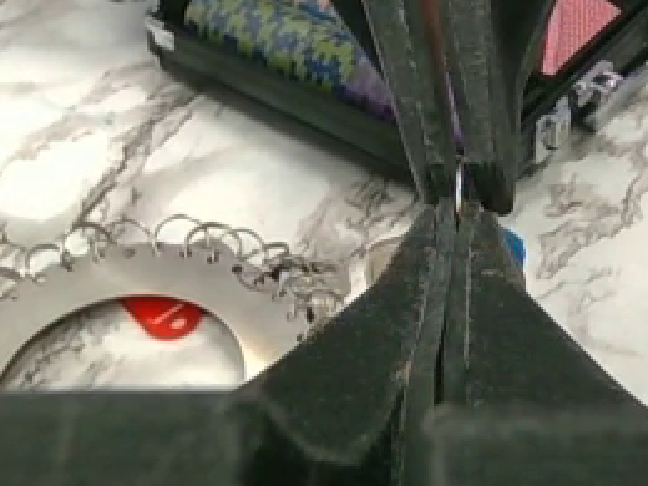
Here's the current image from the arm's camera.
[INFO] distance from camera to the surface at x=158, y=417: 1.4 inches
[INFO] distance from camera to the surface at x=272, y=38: 18.9 inches
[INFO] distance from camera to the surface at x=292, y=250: 17.0 inches
